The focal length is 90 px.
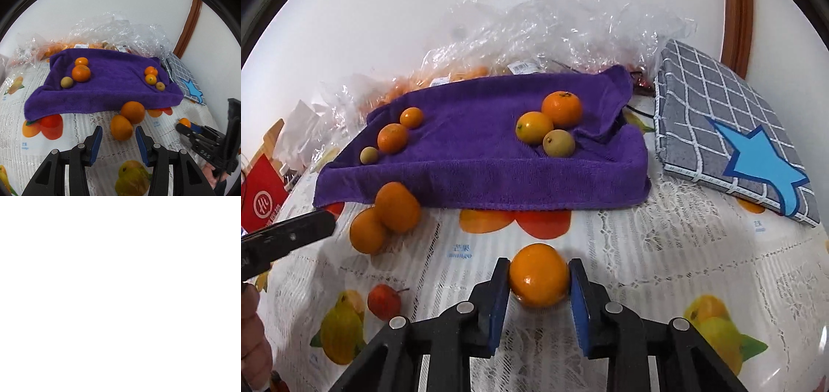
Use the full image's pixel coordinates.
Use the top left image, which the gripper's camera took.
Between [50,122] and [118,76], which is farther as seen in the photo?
[118,76]

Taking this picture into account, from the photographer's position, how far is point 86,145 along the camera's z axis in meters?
0.08

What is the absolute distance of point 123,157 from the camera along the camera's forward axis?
0.12 meters

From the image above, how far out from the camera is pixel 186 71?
0.39 metres

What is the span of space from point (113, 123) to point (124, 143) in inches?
1.50

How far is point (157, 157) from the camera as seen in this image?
0.06 metres

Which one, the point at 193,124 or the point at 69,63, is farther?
the point at 69,63

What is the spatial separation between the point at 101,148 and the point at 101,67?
21.2cm

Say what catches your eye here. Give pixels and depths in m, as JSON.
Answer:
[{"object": "purple towel", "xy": [108, 84], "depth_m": 0.205}]

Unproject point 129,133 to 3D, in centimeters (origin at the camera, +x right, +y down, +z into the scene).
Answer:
(1.4, 4.0, 12.4)

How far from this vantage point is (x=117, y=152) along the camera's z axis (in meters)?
0.12

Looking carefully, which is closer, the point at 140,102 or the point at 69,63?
the point at 140,102

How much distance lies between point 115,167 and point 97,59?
0.949 ft

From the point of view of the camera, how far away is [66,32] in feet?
0.81

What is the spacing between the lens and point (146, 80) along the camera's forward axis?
0.782ft

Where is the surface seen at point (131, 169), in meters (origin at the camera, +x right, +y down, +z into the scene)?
(0.018, 0.093, 0.107)

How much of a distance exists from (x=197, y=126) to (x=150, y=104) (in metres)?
0.13

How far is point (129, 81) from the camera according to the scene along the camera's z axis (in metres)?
0.23
